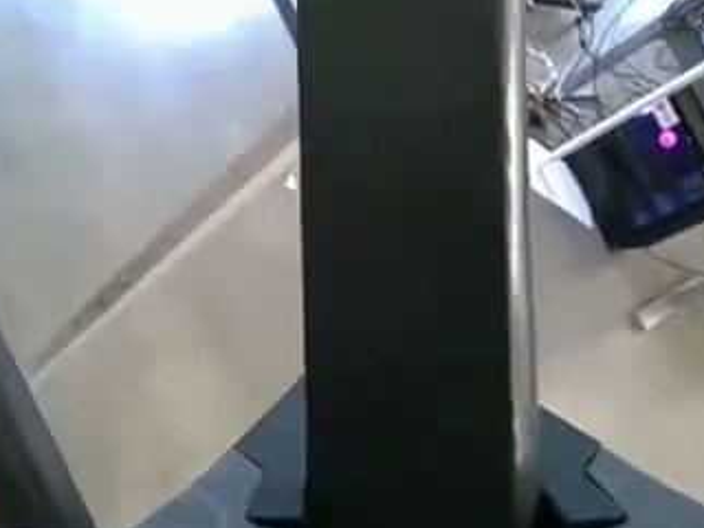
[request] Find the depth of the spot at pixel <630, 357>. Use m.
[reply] 2.688
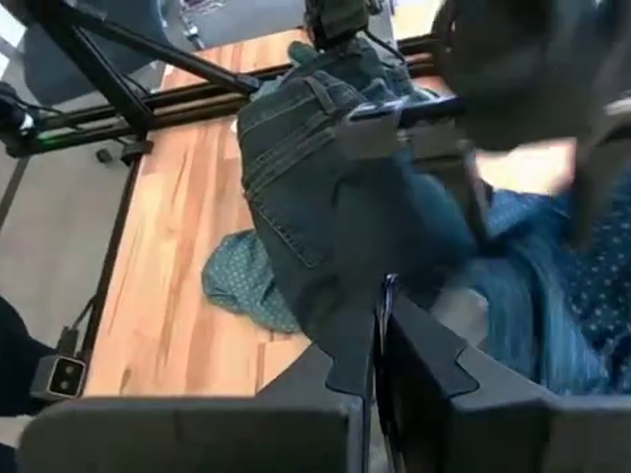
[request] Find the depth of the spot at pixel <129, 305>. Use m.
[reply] 0.597
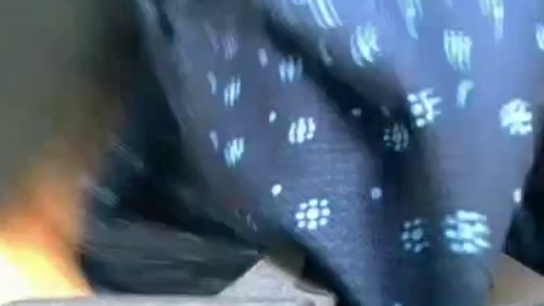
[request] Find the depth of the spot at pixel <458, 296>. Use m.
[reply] 0.059
